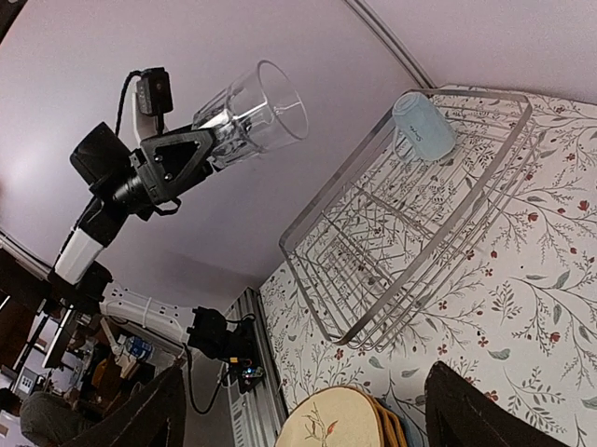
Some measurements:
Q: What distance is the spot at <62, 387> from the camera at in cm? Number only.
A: 277.6
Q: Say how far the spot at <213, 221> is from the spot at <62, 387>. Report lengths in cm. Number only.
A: 393.7
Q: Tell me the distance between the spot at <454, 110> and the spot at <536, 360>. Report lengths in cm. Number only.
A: 53.0
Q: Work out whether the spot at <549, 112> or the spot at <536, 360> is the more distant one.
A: spot at <549, 112>
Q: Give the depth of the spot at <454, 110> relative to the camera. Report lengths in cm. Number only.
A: 60.0
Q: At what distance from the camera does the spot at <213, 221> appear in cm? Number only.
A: 76.1
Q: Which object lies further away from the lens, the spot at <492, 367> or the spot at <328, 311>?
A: spot at <328, 311>
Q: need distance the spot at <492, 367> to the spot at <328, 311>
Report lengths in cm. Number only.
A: 31.0
